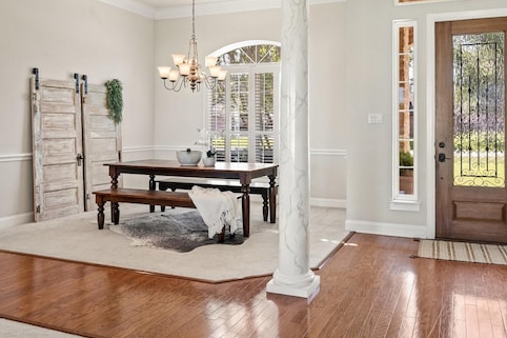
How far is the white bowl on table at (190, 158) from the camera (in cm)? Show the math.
Endpoints: (176, 156), (201, 156)
True span: about 30.7 cm
Span in the image = 201 - 176 = 25 px
Focal length: about 450 px
Distance = focal length * true span / span in the image = 450 * 30.7 / 25 = 552.6 cm
